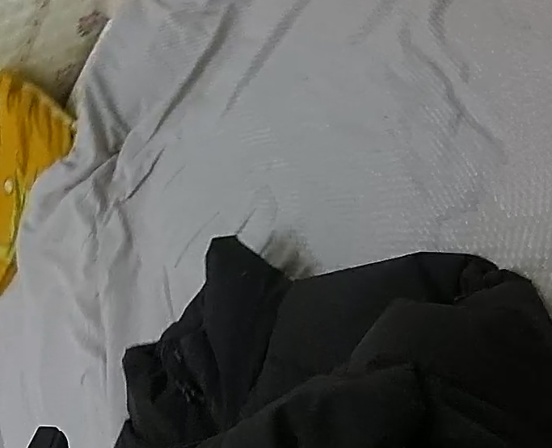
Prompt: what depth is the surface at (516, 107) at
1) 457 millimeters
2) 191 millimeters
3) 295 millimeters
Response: 3

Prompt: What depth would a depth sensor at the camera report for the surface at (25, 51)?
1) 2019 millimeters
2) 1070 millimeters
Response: 2

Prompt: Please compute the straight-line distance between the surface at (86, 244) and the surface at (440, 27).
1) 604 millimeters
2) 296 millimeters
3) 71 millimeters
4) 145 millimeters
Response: 1

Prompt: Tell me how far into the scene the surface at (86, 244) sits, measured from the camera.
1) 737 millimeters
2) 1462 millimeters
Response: 1

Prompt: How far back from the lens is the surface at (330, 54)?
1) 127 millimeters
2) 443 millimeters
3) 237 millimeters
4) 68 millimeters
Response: 2

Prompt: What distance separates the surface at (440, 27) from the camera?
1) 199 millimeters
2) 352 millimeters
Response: 2

